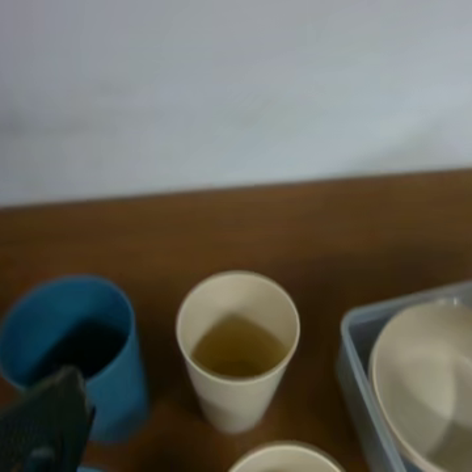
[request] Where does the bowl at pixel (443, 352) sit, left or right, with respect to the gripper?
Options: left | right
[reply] right
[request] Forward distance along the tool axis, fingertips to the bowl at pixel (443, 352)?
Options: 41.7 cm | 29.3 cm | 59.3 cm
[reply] 29.3 cm
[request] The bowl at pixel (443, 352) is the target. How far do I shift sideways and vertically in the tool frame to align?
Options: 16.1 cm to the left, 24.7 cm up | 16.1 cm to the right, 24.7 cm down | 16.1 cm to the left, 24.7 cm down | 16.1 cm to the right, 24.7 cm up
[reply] 16.1 cm to the right, 24.7 cm down
